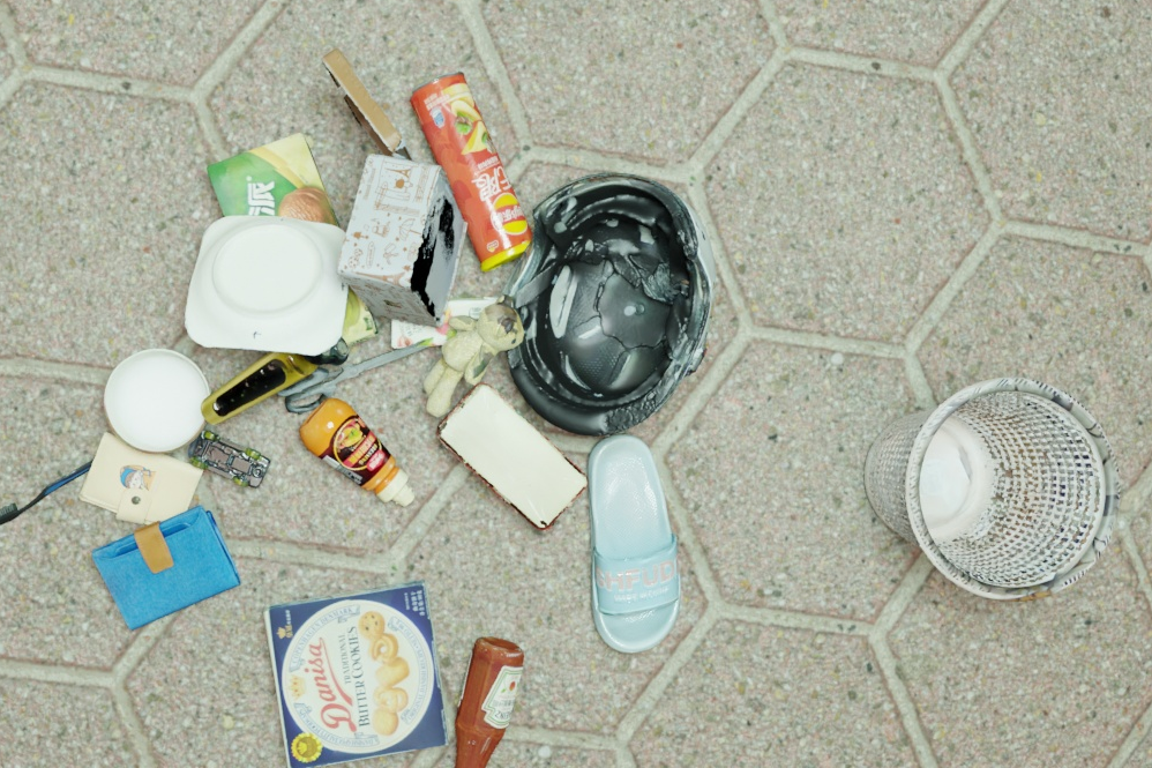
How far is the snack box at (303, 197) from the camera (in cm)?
117.5
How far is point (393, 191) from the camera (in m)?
1.038
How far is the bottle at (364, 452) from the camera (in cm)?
117.9
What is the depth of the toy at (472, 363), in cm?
113.6
